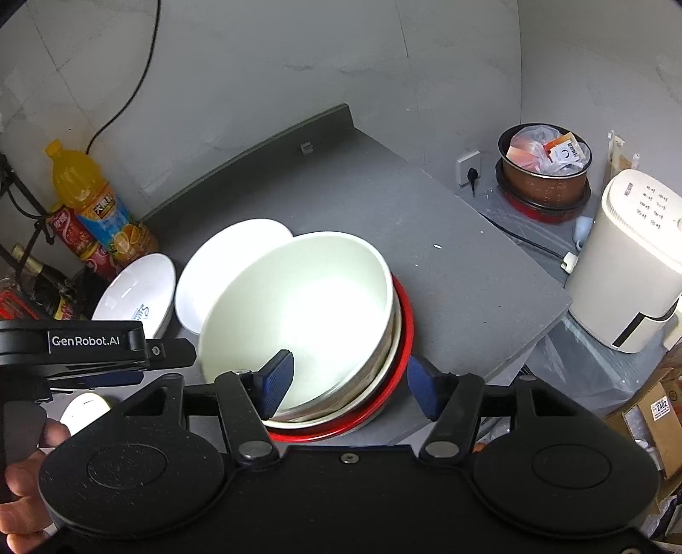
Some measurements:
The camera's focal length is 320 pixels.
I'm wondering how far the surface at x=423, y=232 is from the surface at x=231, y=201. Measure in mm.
334 millimeters

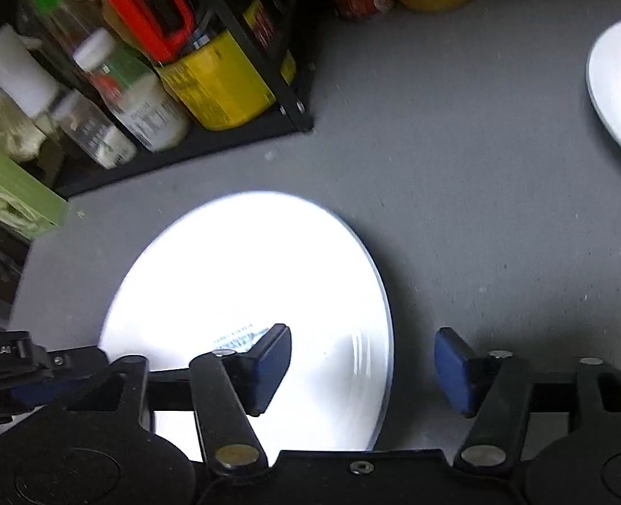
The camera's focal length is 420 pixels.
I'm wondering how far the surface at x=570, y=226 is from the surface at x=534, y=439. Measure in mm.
121 millimeters

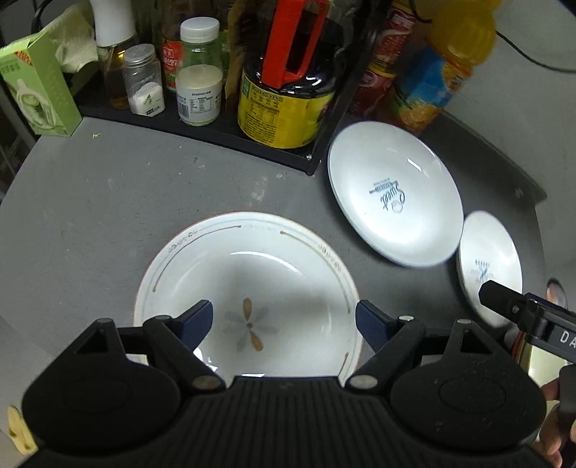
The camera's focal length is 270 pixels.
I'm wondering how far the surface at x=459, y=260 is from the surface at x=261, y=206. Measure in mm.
254 millimeters

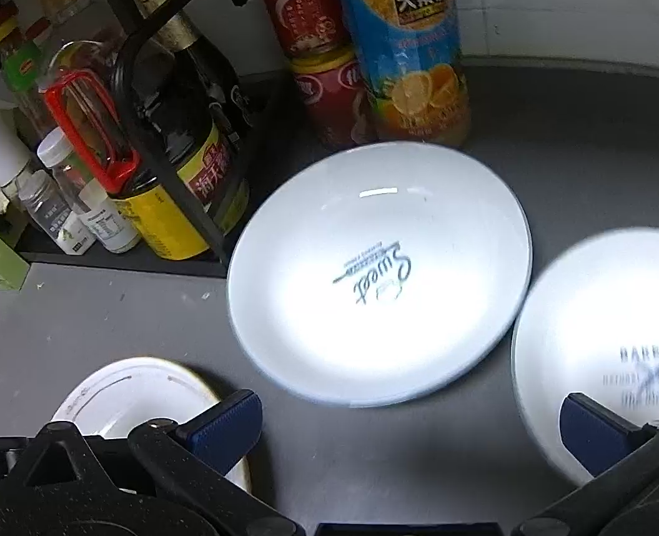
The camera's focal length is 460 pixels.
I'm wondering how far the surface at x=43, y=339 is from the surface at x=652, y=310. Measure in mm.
519 millimeters

